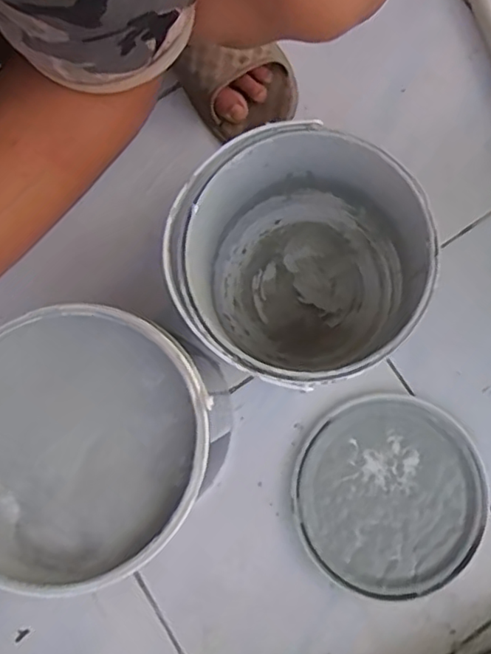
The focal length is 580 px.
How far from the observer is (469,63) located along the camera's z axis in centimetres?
56.6

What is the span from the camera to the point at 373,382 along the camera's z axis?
1.834 feet

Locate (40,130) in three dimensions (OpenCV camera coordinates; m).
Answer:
(-0.101, -0.099, 0.294)

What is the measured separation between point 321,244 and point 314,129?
178 millimetres

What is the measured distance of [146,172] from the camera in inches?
23.67

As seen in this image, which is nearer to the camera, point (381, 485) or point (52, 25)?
point (52, 25)

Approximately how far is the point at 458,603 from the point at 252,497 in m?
0.205

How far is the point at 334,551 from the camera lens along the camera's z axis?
0.542 m

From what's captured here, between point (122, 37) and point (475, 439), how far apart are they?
1.496 feet

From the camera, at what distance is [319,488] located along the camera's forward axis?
1.804 feet

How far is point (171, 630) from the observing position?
0.560 m

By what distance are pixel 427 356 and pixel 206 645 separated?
1.062ft

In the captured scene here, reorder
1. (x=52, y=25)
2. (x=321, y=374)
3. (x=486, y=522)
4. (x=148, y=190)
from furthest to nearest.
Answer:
(x=148, y=190) > (x=486, y=522) > (x=321, y=374) > (x=52, y=25)

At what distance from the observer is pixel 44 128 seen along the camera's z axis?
294mm

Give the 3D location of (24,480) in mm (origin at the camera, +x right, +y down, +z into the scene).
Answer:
(-145, 100, 426)

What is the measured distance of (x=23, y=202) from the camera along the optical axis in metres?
0.305

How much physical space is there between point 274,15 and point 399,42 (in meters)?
0.362

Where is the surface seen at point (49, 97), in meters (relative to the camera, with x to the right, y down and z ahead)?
(-0.097, -0.115, 0.292)

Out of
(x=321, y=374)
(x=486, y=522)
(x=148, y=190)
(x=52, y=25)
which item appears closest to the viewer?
(x=52, y=25)

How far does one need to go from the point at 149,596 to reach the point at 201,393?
263 millimetres

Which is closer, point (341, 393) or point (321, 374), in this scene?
point (321, 374)

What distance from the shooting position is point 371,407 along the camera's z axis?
0.555 metres

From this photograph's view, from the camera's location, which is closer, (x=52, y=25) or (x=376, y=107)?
(x=52, y=25)
